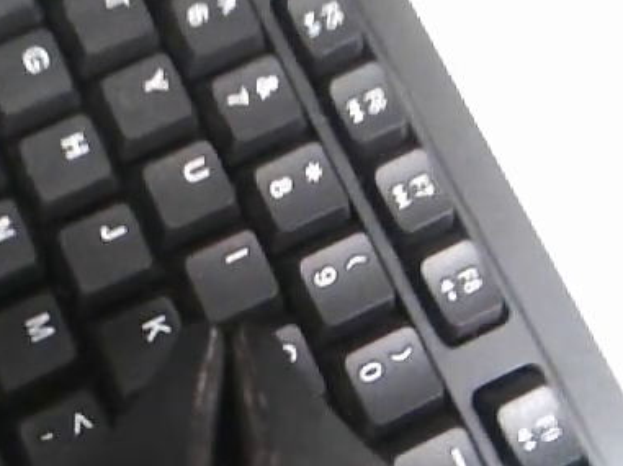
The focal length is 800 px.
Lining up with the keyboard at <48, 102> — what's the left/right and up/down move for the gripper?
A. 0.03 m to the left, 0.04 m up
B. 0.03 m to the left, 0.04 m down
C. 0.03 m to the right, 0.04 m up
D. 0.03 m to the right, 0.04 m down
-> A
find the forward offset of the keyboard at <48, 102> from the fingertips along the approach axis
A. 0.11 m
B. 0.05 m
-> B
